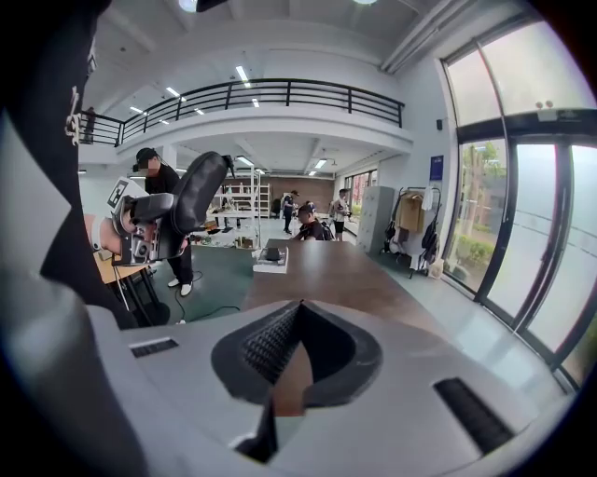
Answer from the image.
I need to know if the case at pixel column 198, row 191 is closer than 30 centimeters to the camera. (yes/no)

yes

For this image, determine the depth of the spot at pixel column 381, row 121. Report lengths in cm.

about 236 centimeters

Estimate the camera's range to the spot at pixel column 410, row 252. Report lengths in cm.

about 249 centimeters

